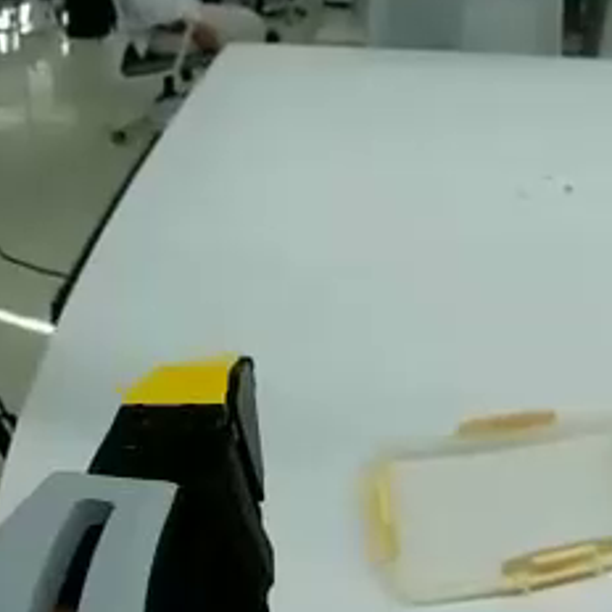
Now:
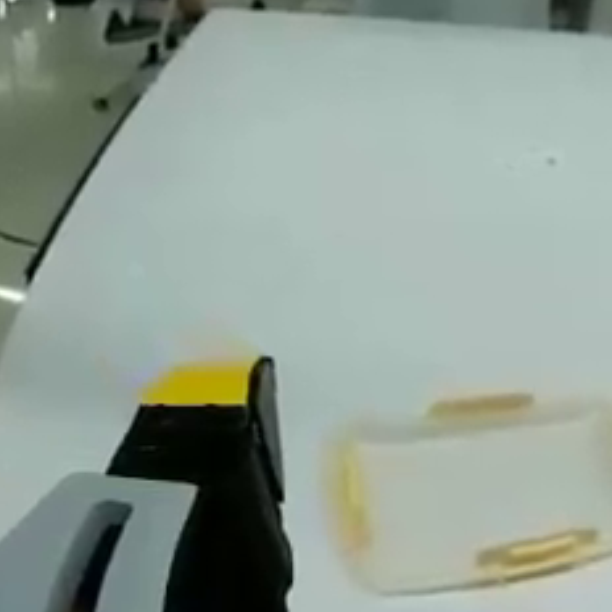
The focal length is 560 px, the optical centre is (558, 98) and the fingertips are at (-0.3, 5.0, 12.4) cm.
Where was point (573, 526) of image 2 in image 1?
[593, 535]
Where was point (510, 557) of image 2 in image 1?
[533, 566]
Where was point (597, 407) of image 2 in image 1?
out of view
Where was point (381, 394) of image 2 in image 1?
[409, 415]
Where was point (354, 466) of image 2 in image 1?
[384, 484]
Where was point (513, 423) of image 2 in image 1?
[535, 439]
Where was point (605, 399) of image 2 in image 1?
out of view
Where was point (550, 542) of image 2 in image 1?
[570, 550]
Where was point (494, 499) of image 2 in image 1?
[518, 512]
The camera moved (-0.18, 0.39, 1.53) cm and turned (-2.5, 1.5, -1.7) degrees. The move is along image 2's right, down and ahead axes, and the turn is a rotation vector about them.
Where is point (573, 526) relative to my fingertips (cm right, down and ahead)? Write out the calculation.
In image 1: (593, 535)
Lens distortion: too large to triangulate
Depth by eye ≈ 23.5 cm
Right of the camera ≈ 0.8 cm
Down from the camera ≈ 22.9 cm
From the fingertips = (right, down, depth) - fingertips = (0.8, 22.9, 23.5) - (-0.3, 5.0, 12.4) = (1.1, 17.9, 11.1) cm
If I closed now, would that point be between the fingertips? no
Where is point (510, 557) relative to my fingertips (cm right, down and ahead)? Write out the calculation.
In image 1: (533, 566)
Lens distortion: too large to triangulate
Depth by eye ≈ 20.4 cm
Right of the camera ≈ -2.4 cm
Down from the camera ≈ 22.5 cm
From the fingertips = (right, down, depth) - fingertips = (-2.4, 22.5, 20.4) - (-0.3, 5.0, 12.4) = (-2.1, 17.5, 8.0) cm
If I closed now, would that point be between the fingertips? no
